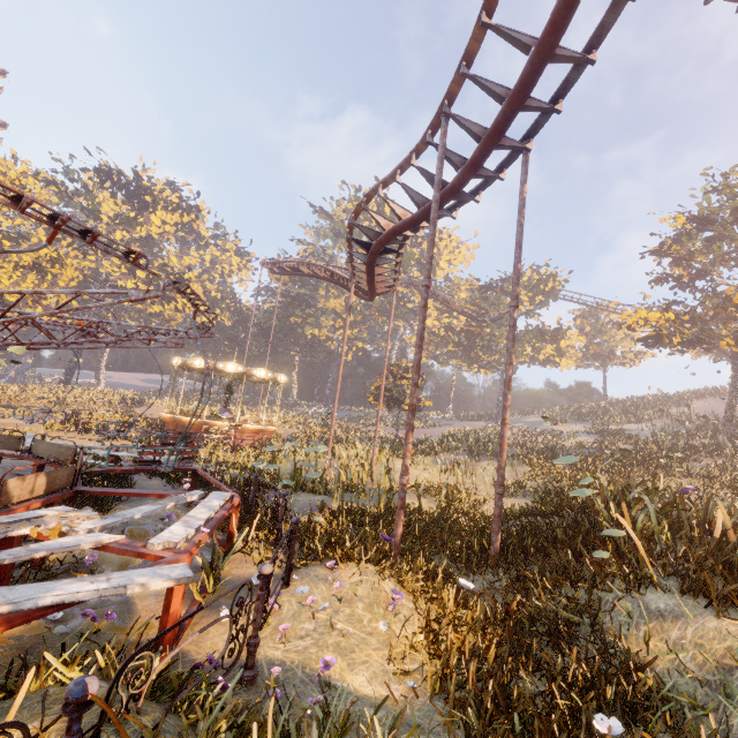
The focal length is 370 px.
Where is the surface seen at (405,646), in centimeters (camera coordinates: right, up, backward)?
(44, -336, -446)

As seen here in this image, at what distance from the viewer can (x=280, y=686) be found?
4051mm

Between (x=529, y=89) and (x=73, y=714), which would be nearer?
(x=73, y=714)

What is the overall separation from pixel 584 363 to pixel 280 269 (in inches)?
1836

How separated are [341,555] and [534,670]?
133 inches

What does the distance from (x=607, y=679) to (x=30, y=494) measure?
7732mm

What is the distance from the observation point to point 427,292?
7645 millimetres

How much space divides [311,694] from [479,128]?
1027 centimetres

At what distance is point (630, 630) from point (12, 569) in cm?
809

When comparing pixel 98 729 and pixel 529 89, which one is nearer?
pixel 98 729

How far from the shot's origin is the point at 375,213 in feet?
39.0

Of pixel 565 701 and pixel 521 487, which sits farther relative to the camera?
pixel 521 487

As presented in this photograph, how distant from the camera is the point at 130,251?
4445 millimetres

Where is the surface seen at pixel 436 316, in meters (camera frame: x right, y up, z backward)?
(11.54, 8.98, -63.12)

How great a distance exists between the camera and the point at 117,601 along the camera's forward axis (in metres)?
5.28

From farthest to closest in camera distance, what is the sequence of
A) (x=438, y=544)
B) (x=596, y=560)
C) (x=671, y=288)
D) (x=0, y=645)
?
1. (x=671, y=288)
2. (x=438, y=544)
3. (x=596, y=560)
4. (x=0, y=645)

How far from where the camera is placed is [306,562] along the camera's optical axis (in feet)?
22.0

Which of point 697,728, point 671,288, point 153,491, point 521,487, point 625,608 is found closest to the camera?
point 697,728

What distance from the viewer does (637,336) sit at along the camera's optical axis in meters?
49.6

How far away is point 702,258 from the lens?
21891mm

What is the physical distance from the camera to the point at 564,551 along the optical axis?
6.46 meters

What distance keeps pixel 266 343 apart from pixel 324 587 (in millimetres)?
69247

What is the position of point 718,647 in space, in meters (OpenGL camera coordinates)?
(3.83, -3.05, -4.04)
